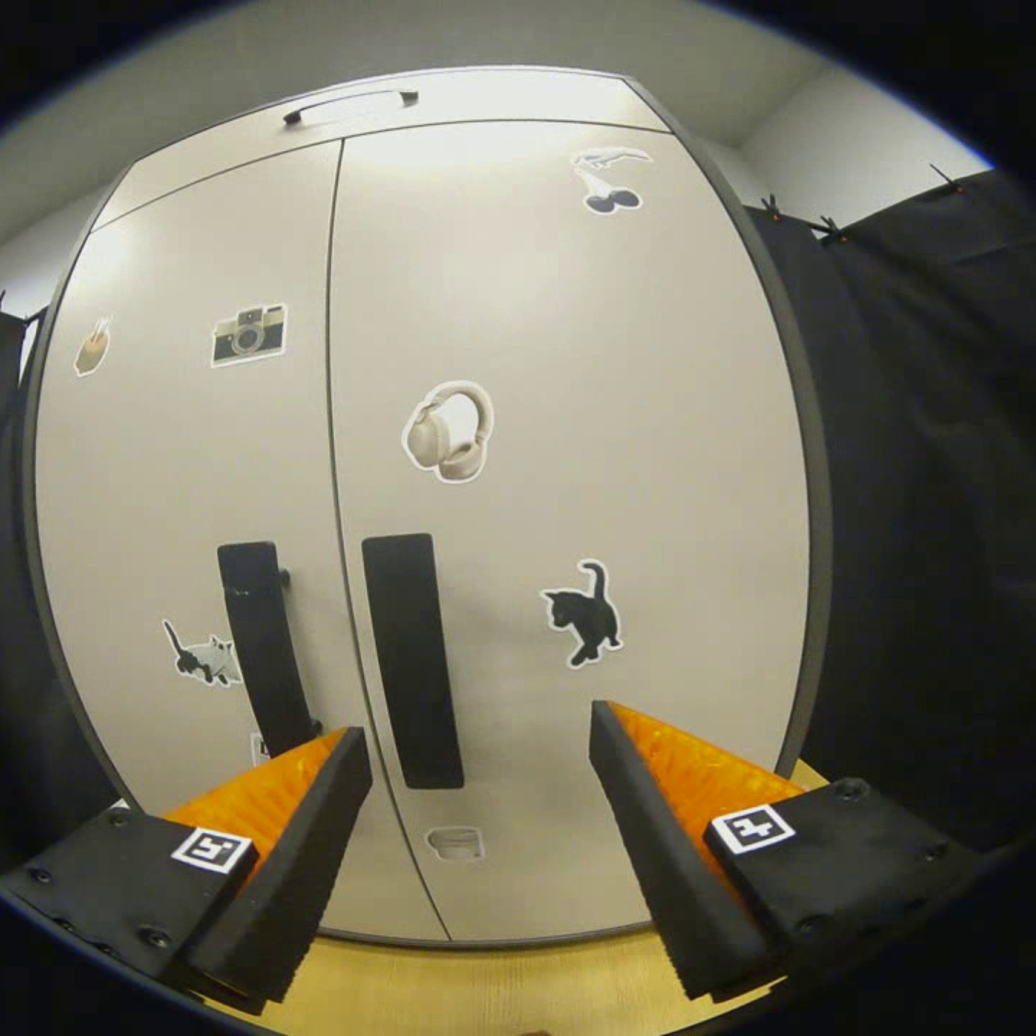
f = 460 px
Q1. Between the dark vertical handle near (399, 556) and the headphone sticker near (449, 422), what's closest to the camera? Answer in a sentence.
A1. Of the dark vertical handle near (399, 556) and the headphone sticker near (449, 422), the shallower in depth is the dark vertical handle.

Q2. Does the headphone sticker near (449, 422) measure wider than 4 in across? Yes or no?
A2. No

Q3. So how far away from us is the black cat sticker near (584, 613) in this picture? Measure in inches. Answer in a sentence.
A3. In camera coordinates, the black cat sticker near (584, 613) has a depth of 9.2 in.

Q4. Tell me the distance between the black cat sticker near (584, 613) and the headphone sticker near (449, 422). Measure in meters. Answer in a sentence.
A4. The distance separating the black cat sticker near (584, 613) and the headphone sticker near (449, 422) is roughly 0.133 m.

